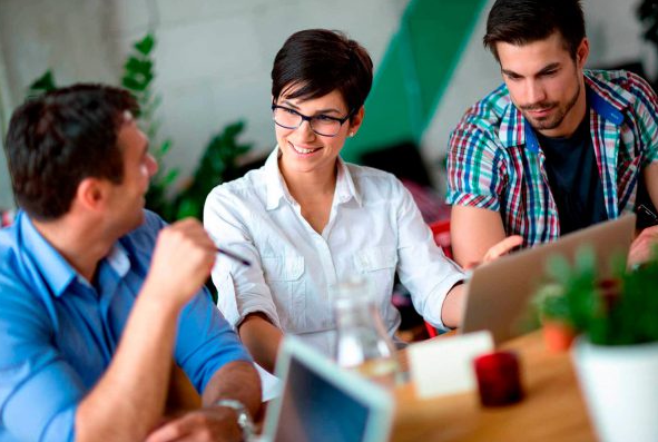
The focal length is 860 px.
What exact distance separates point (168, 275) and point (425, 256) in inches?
41.5

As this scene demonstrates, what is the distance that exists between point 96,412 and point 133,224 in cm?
37

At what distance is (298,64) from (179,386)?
873 mm

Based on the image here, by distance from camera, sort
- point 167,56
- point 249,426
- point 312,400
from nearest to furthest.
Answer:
point 312,400, point 249,426, point 167,56

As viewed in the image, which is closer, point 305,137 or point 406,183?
point 305,137

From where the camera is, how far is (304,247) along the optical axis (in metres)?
2.23

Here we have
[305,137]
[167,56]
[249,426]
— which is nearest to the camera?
[249,426]

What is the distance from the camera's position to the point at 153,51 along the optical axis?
429cm

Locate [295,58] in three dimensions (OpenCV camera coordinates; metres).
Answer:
(-0.08, -0.40, 2.14)

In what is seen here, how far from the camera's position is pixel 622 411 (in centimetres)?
94

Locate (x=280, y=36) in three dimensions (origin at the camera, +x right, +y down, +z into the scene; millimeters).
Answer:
(-259, -976, 4544)

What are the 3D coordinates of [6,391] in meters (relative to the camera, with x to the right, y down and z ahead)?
(-0.52, 0.27, 1.38)

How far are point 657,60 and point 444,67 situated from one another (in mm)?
1196

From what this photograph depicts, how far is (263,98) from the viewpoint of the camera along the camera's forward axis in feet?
14.9

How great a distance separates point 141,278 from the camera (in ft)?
5.54

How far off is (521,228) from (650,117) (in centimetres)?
52

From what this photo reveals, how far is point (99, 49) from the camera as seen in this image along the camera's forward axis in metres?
4.19

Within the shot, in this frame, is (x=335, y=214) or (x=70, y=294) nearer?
(x=70, y=294)

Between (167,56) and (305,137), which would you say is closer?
(305,137)

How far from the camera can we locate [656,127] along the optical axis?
256 cm

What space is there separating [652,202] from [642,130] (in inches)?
9.0

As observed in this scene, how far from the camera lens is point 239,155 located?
167 inches

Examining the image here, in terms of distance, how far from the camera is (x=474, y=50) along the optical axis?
201 inches
